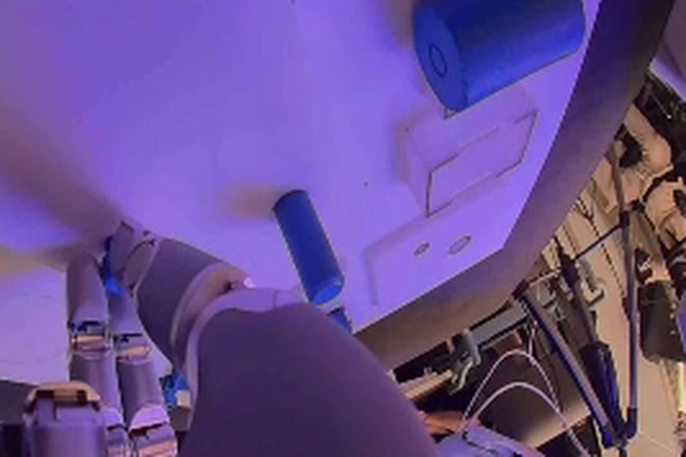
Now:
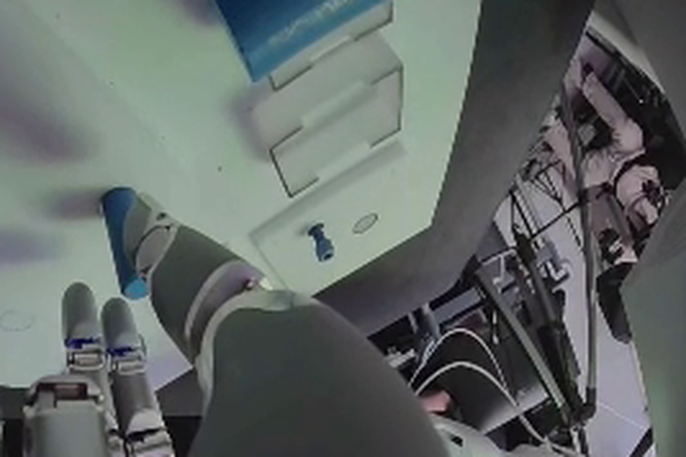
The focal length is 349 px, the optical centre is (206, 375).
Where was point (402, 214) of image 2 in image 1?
[486, 237]
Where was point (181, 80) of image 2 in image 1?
[368, 95]
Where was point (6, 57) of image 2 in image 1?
[232, 26]
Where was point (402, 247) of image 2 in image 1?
[473, 268]
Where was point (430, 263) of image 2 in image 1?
[491, 283]
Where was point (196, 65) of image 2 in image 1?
[383, 83]
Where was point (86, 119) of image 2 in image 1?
[281, 114]
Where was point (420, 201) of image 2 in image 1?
[502, 225]
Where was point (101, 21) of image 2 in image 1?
[326, 20]
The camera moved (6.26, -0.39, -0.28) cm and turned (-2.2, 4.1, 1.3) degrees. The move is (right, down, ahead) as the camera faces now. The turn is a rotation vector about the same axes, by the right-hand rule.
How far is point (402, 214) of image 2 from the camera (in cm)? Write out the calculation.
Same point in image 1: (486, 237)
Lens distortion: too large to triangulate
Depth by eye ~ 26.3 cm
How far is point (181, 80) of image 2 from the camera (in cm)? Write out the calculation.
Same point in image 1: (368, 95)
Lens distortion: too large to triangulate
Depth by eye ~ 11.4 cm
